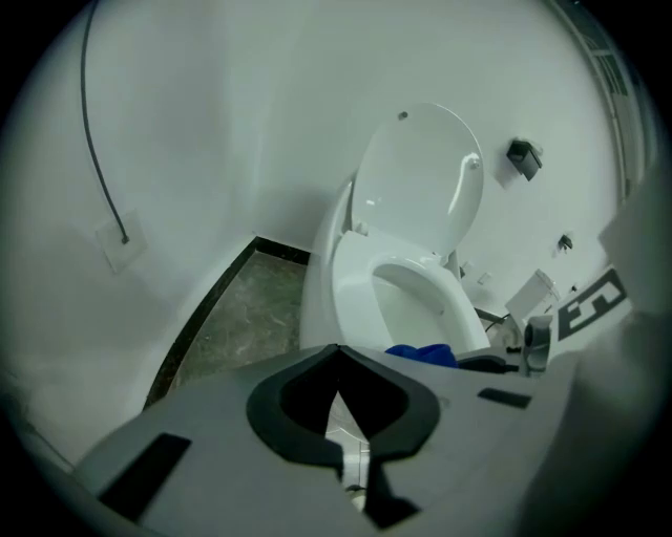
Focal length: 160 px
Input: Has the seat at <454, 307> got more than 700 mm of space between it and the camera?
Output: No.
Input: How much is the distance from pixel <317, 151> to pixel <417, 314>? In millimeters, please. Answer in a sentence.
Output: Between pixel <317, 151> and pixel <417, 314>, the distance is 700 mm.
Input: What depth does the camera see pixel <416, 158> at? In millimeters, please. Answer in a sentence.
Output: The image puts pixel <416, 158> at a depth of 331 mm.
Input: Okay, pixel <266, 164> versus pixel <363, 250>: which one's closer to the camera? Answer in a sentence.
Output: Looking at pixel <266, 164> and pixel <363, 250>, what sits nearer the lens is pixel <363, 250>.
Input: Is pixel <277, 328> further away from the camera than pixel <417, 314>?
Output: Yes.
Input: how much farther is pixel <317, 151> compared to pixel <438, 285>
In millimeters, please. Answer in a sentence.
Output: Taking pixel <438, 285> as the reference, pixel <317, 151> is farther away by 204 mm.
